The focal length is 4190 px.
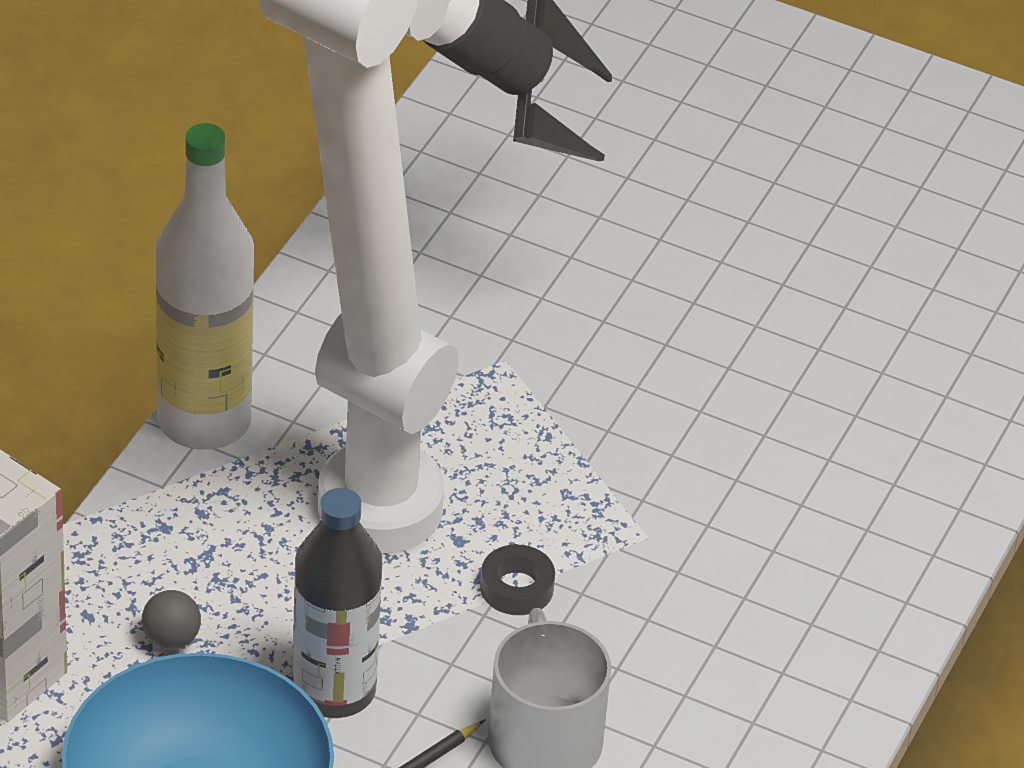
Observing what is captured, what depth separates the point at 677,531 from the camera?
10.863 ft

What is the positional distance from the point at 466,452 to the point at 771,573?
268mm

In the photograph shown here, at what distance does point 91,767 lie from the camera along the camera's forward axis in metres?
3.081

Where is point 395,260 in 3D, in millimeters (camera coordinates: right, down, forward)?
(-85, -90, 3053)

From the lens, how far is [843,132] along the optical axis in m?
3.659

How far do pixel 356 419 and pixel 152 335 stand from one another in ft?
3.842

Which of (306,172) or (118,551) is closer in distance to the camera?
(118,551)

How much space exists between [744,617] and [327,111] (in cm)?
58.8

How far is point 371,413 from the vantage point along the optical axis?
3.194 metres

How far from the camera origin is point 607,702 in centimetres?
310.8

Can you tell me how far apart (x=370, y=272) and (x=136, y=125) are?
156.9cm

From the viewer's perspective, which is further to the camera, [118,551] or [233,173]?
[233,173]

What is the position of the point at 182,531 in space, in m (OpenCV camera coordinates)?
(-0.258, 0.115, 3.282)

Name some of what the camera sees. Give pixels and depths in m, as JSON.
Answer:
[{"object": "bottle", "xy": [337, 609], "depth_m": 3.069}]

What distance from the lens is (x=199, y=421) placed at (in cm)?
332.3

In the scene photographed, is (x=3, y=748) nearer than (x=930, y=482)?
Yes

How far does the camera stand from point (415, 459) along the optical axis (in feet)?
10.660

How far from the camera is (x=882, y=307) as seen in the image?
3.505 m
